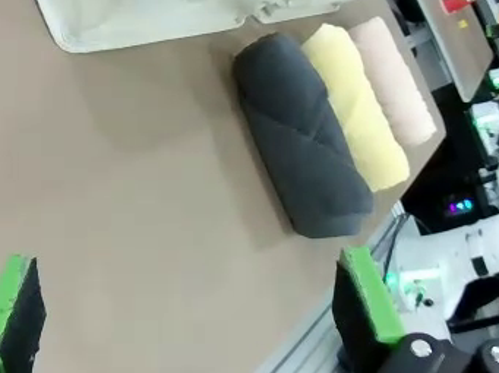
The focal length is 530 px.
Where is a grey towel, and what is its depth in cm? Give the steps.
Position in the image: (303, 132)
Endpoints: (257, 41), (341, 235)
Apparent size = √((341 − 257)² + (235 − 41)²) = 211 px
Real size ≈ 21.4 cm
Distance from the camera = focal length × real size / apparent size = 530 × 21.4 / 211 = 53.8 cm
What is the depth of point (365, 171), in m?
0.64
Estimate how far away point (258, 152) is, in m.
0.56
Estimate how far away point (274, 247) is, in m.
0.52
